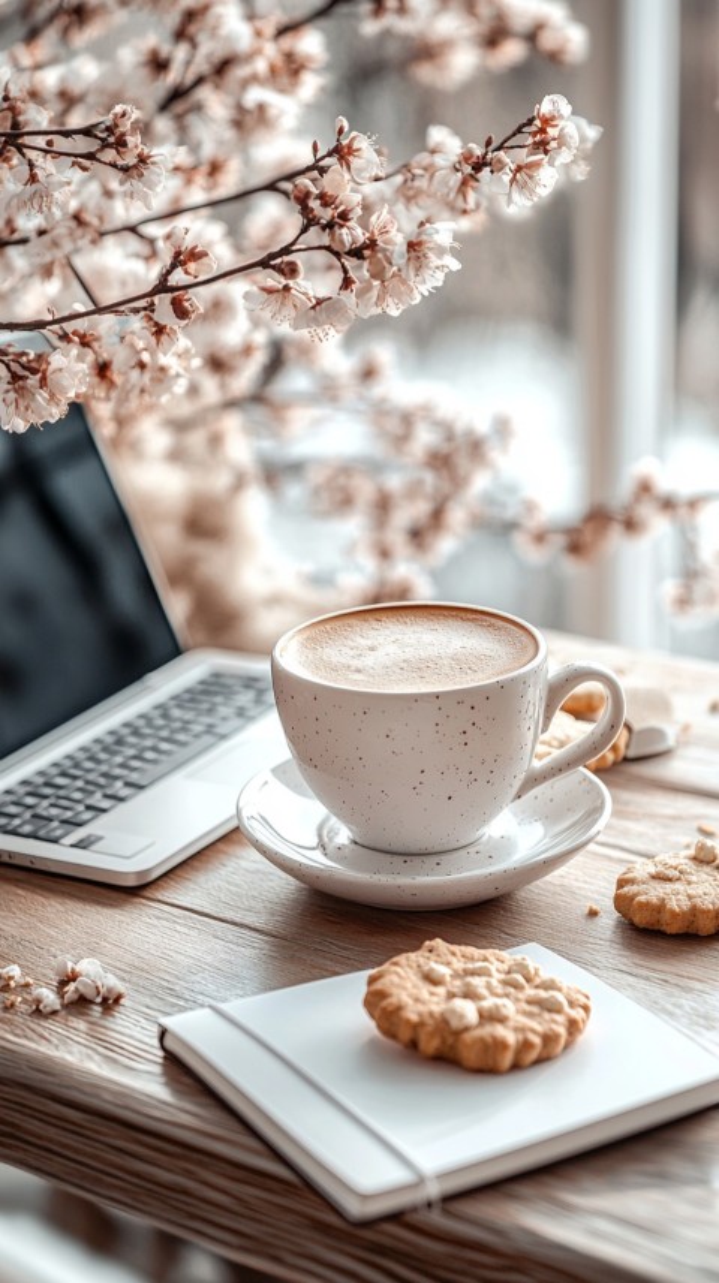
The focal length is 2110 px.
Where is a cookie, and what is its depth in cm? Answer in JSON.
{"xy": [475, 1006], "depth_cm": 72.8}
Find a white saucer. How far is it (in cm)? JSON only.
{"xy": [420, 875], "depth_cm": 83.2}
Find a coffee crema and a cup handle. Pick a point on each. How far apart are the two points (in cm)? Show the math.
Coffee crema: at (409, 647), depth: about 85.4 cm
Cup handle: at (587, 740), depth: about 85.2 cm
Gap across the image: about 8.1 cm
Depth gap = 85.4 - 85.2 = 0.2 cm
Distance = sqrt(gap across the image^2 + depth gap^2) = sqrt(8.1^2 + 0.2^2) = 8.1 cm
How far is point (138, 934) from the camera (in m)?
0.839
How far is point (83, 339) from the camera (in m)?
0.830
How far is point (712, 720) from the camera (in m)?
1.051
